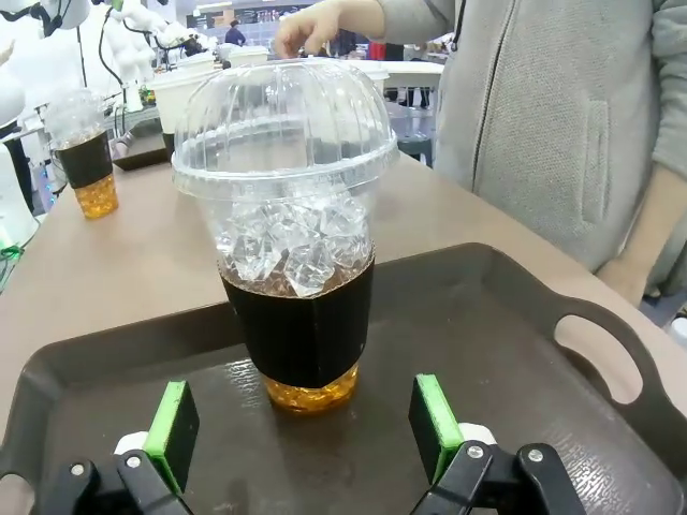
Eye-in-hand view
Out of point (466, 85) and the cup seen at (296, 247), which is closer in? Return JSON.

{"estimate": "cup seen at (296, 247)"}

